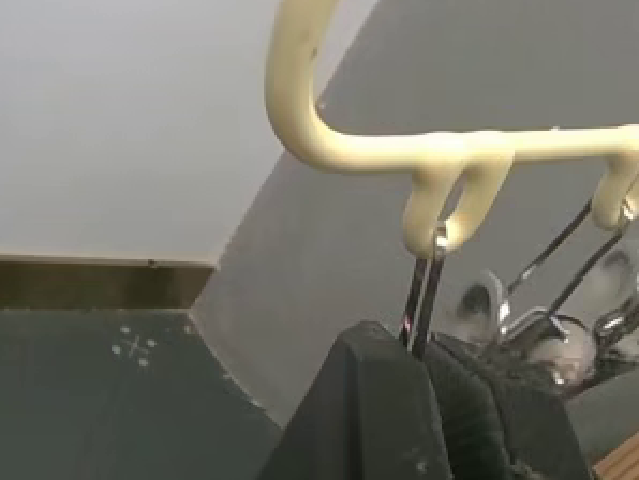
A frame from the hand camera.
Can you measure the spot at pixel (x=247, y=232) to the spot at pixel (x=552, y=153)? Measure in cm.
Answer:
118.7 centimetres
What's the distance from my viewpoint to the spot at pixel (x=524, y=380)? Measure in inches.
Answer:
3.1 inches
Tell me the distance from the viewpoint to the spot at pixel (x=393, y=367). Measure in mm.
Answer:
79 millimetres
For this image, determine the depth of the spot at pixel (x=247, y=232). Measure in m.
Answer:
1.286 metres
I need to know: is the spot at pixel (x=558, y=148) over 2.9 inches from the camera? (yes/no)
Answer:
Yes
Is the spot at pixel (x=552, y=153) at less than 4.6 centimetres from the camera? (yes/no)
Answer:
No
